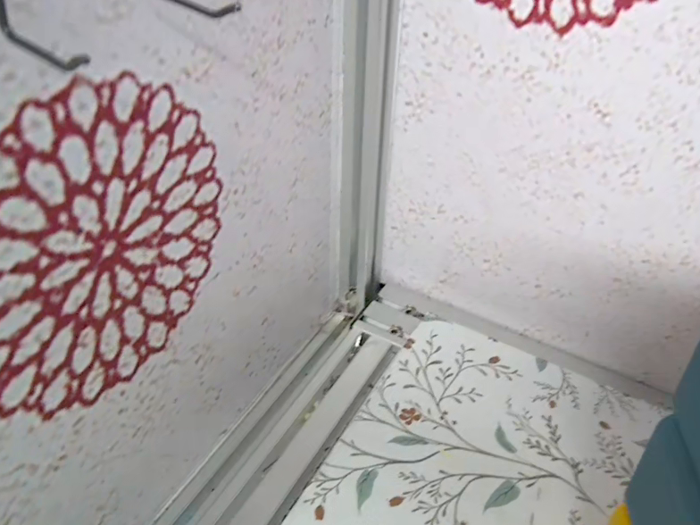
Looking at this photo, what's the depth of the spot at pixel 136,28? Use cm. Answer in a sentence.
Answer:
From the lens, the spot at pixel 136,28 is about 31.2 centimeters away.
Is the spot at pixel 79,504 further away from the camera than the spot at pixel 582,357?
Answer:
No.
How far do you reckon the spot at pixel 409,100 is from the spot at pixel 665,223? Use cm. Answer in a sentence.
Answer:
The vector from the spot at pixel 409,100 to the spot at pixel 665,223 has a length of 22.7 centimeters.
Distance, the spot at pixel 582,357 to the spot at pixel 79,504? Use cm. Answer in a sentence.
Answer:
From the spot at pixel 582,357 to the spot at pixel 79,504 it is 38.8 centimeters.
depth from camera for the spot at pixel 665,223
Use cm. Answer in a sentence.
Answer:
From the lens, the spot at pixel 665,223 is about 42.7 centimeters away.
